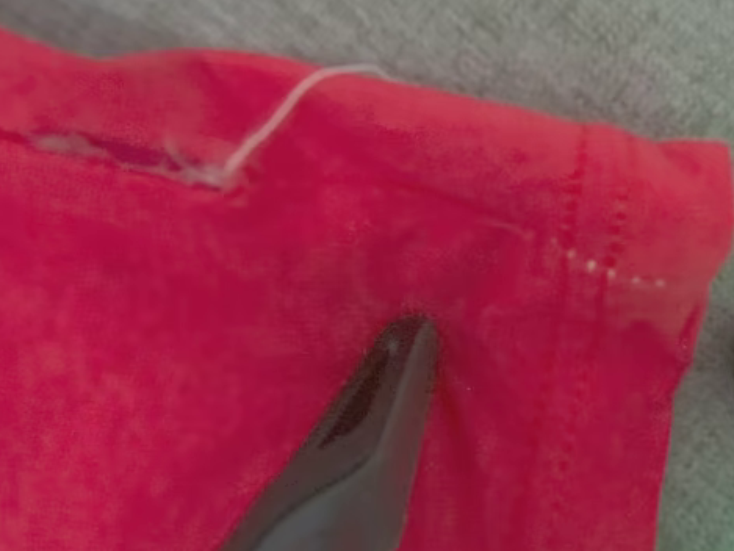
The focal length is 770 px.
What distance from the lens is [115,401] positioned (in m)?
0.120

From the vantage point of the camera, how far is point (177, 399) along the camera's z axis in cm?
11.7

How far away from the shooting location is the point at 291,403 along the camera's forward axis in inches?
4.35

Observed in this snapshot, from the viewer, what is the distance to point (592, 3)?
4.09 inches

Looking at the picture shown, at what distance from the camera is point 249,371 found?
11.4cm

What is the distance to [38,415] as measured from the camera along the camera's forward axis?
0.397 feet

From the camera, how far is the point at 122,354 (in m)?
0.120

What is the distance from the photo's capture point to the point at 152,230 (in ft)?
0.381

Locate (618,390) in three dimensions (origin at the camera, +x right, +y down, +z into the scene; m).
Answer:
(0.034, 0.016, 0.103)

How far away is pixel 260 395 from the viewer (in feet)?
0.368
